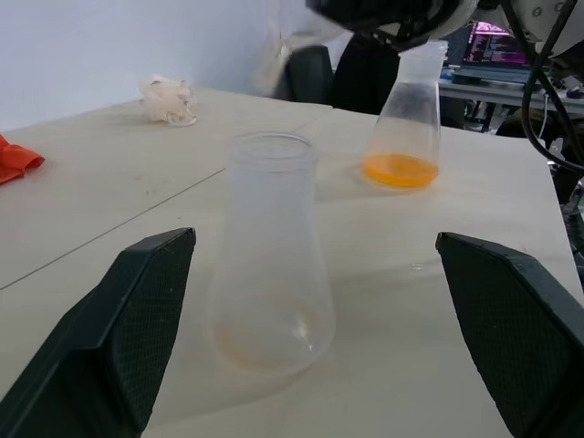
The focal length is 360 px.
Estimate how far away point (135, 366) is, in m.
0.064
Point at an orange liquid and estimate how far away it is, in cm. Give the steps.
Position in the image: (400, 170)
Opposite edges: (362, 171), (437, 171)
Apparent size = 437 − 362 = 75 px
True size ≈ 9.0 cm
Distance = focal length × true size ÷ apparent size = 360 × 9.0 ÷ 75 = 43.2 cm
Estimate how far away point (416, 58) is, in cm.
39.1
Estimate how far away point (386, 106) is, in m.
0.447
